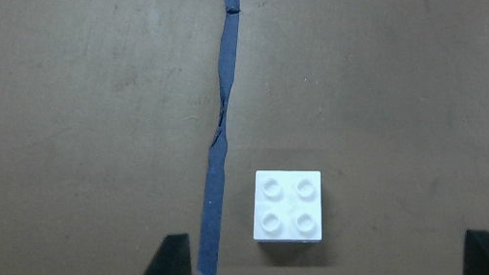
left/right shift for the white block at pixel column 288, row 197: Left by 14 millimetres
